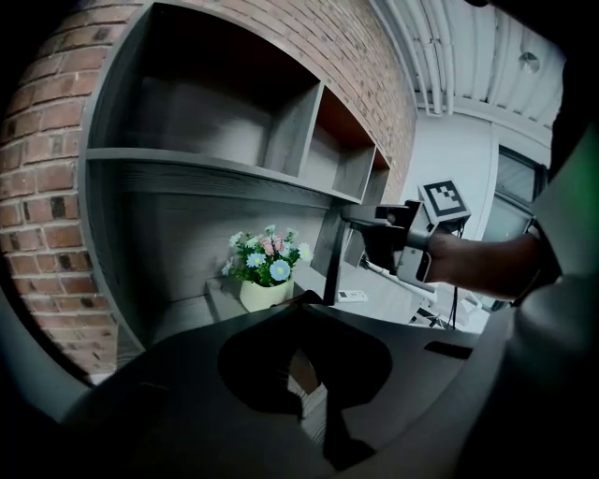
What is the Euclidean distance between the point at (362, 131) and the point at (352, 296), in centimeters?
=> approx 55.4 cm
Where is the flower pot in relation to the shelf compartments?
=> The flower pot is below the shelf compartments.
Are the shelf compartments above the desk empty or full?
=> They look empty
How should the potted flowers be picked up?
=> Grip the pot gently by its sides and keep it upright, without squeezing the blooms.
